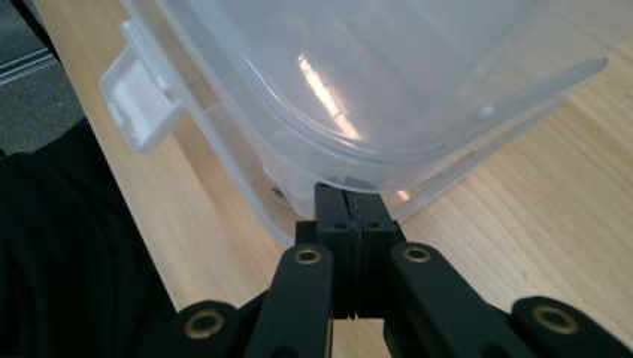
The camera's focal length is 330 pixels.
How far is the surface at x=23, y=281 from where the picture was taken?
approximately 0.234 m
What's nearer the camera in this picture, the surface at x=20, y=30 or the surface at x=605, y=214?
the surface at x=605, y=214
Quick one: the surface at x=502, y=245 or the surface at x=91, y=48, which is farther out from the camera?
the surface at x=91, y=48
Tell me if the surface at x=539, y=121 is farther away than the surface at x=269, y=267. True or false?
true
how far is the surface at x=91, y=48 from the surface at x=20, y=30 in real life
approximately 1.279 m
Between the surface at x=539, y=121 and the surface at x=605, y=214, what's the distance?
approximately 0.088 m
Could you work out the distance between the surface at x=269, y=267 and the surface at x=23, y=281?
approximately 0.179 m
